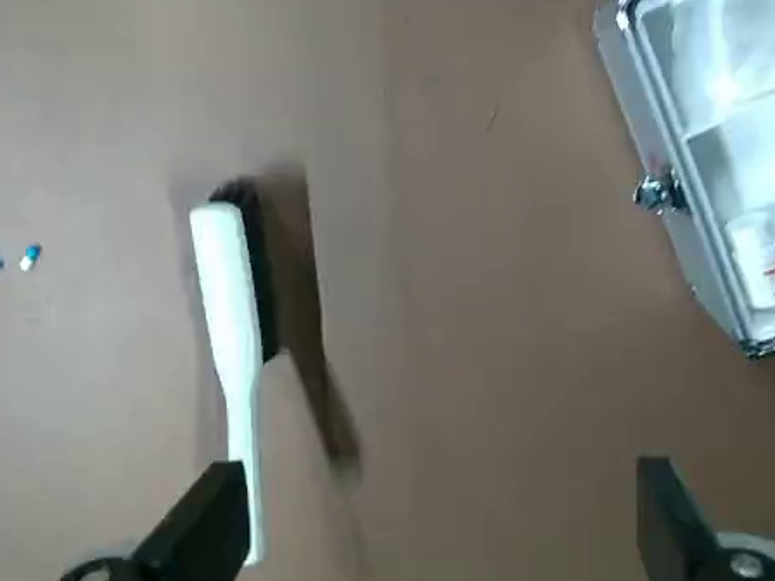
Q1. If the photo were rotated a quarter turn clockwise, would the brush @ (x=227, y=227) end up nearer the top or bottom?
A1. Top.

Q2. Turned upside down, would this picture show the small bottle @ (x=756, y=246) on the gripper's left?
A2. Yes.

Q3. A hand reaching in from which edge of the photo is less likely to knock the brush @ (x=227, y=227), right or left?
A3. Right.

